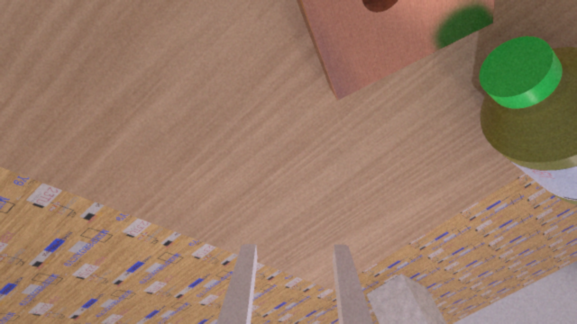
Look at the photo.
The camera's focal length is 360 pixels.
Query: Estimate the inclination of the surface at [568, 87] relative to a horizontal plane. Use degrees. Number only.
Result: 46
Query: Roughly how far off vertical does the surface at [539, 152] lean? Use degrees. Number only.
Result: 38
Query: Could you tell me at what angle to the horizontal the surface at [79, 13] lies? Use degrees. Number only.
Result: 0
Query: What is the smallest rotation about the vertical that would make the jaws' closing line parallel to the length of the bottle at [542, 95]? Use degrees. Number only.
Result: 40
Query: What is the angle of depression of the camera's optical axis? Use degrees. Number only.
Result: 43
